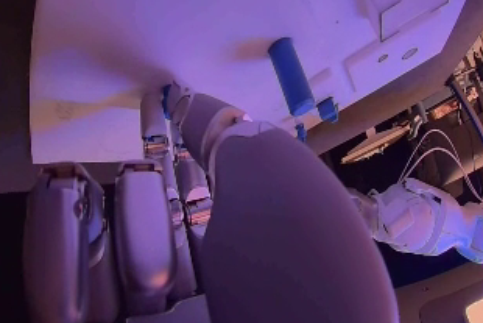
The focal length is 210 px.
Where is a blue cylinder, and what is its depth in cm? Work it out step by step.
Position in the image: (293, 83)
Edges: (278, 39), (304, 113)
Apparent size = √((304 − 278)² + (113 − 39)²) = 78 px
True size ≈ 4.1 cm
Distance from the camera = focal length × true size ÷ apparent size = 210 × 4.1 ÷ 78 = 11.0 cm
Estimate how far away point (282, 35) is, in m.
0.126
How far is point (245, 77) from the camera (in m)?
0.159
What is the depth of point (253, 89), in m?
0.180
